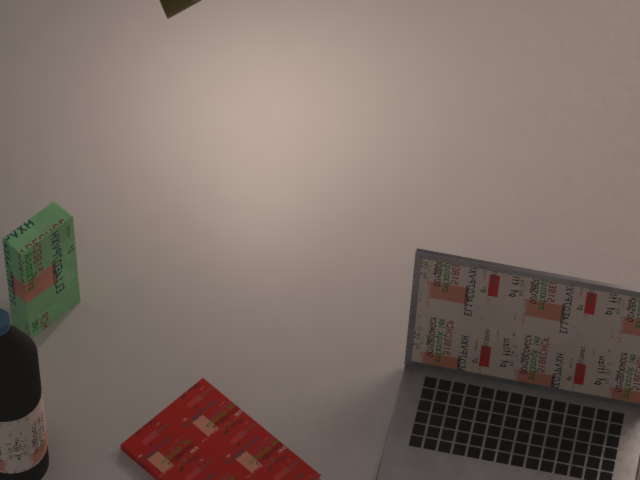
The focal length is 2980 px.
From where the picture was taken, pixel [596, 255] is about 13.2 ft away.
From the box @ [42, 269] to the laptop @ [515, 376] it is 2.1 ft.
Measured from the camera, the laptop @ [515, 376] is 12.7 ft away.
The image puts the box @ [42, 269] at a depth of 12.6 ft.
